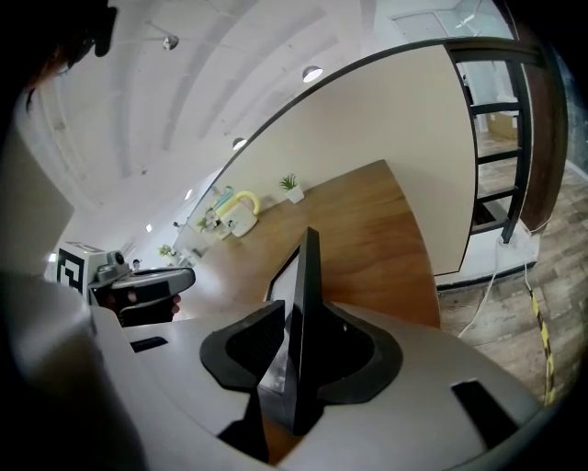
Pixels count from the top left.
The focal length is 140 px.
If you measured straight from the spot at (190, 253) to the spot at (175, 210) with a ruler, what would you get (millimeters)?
Around 3963 mm.
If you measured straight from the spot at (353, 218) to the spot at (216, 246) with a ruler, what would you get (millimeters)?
Around 727 mm.
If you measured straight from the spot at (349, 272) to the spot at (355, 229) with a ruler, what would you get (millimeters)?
Around 73 mm.
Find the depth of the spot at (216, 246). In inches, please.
Looks like 27.0 in.
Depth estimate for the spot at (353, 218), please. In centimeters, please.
Depth: 22.1 cm.
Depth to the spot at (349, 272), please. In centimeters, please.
Around 15.3 cm.
